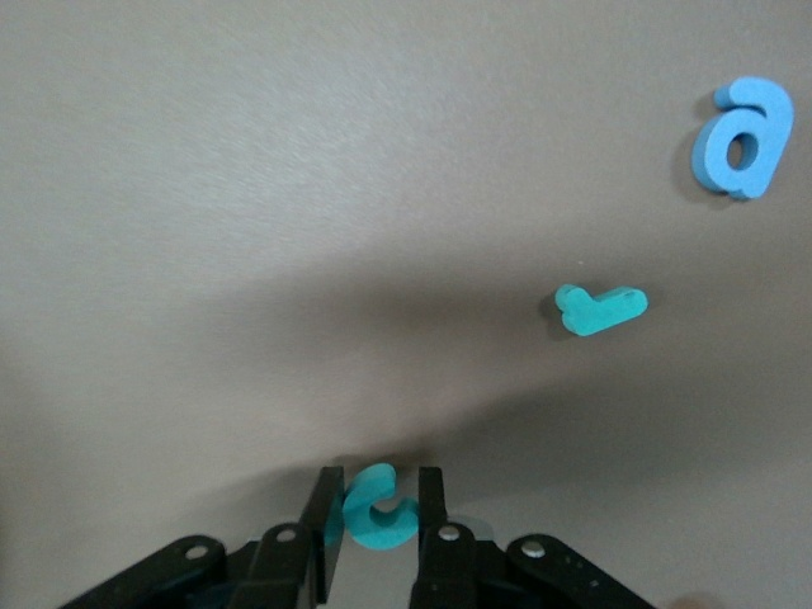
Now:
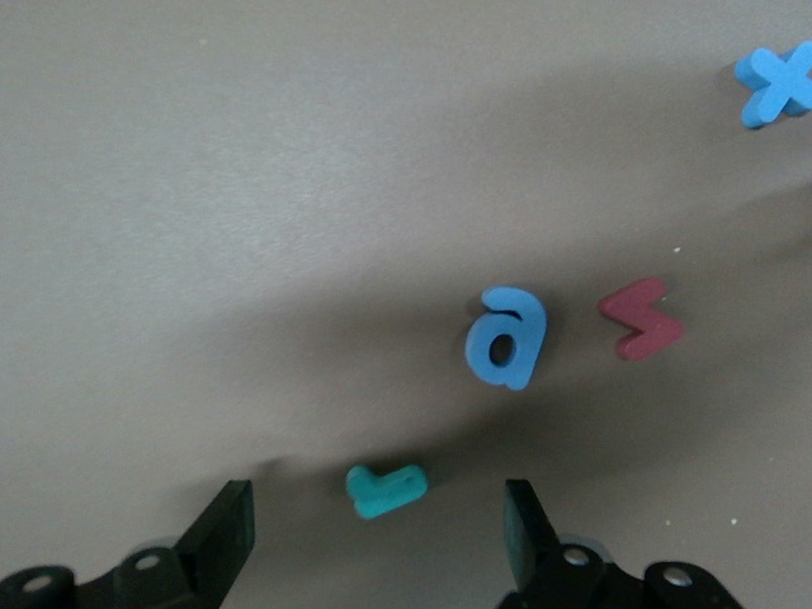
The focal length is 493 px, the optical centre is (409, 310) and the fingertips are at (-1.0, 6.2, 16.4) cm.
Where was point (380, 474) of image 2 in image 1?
[594, 294]
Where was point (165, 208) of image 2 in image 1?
out of view
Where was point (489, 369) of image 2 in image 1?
[725, 173]
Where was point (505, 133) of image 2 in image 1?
out of view
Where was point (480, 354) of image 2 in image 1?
[716, 156]
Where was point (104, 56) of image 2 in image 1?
out of view
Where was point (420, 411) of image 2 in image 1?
[639, 226]
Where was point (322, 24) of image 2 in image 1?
out of view
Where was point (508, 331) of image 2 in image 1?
[749, 129]
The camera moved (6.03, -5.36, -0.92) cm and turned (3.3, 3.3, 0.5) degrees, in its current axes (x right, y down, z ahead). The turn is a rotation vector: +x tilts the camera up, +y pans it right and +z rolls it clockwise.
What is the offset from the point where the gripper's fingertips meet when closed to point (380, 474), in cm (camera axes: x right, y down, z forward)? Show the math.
In image 1: (594, 294)
Lens distortion: small
Without the rotation = (594, 294) rotated by (-3.3, -3.3, -0.5) degrees = (562, 321)
Parallax in x = 562 − 380 = 182 px
Pixels from centre = 562 − 409 = 153 px
Depth = (focal length × move right − pixels from centre × move ahead) / parallax = (493 × 6.03 − 153 × (-0.92)) / 182 = (2972.79 − (-140.76)) / 182 = 3113.55 / 182 = 17.1 cm
Right of the camera = (x − centre x) × depth / focal length = (380 − 409) × 17.1 / 493 = -1.0 cm
Down from the camera = (y − centre y) × depth / focal length = (474 − 310) × 17.1 / 493 = 5.7 cm
From the fingertips = (right, down, depth) − fingertips = (-1.0, 5.7, 17.1) − (-1.0, 6.2, 16.4) = (0.0, -0.5, 0.7) cm
Between the fingers? maybe
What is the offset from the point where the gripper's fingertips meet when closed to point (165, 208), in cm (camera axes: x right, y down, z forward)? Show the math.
In image 1: out of view, so can't triangulate
Depth by eye ≈ 15.7 cm
Right of the camera = (x − centre x) × depth / focal length = (165 − 409) × 15.7 / 493 = -7.8 cm
Down from the camera = (y − centre y) × depth / focal length = (208 − 310) × 15.7 / 493 = -3.2 cm
From the fingertips = (right, down, depth) − fingertips = (-7.8, -3.2, 15.7) − (-1.0, 6.2, 16.4) = (-6.8, -9.4, -0.7) cm
Between the fingers? no
